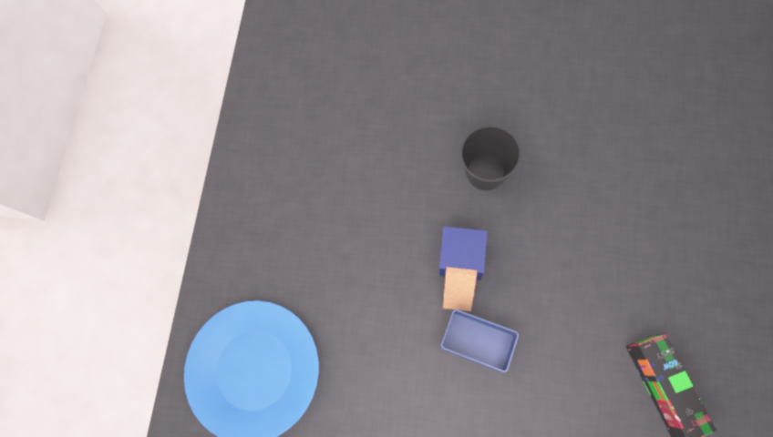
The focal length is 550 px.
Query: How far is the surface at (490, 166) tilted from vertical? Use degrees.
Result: approx. 90°
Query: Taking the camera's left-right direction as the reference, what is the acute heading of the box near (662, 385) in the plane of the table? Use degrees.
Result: approx. 69°
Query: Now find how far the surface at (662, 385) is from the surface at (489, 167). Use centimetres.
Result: approx. 38.3 centimeters
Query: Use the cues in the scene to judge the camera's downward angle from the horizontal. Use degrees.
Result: approx. 74°
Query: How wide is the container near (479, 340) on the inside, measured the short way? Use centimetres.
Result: approx. 5.3 centimeters
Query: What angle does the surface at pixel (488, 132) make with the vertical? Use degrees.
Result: approx. 10°
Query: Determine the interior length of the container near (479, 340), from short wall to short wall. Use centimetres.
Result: approx. 9.0 centimeters
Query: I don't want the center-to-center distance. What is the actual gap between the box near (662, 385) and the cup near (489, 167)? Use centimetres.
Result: approx. 27.9 centimeters
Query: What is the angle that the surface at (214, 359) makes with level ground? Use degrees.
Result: approx. 20°
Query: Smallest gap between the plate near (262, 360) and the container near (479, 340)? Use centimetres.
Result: approx. 17.7 centimeters
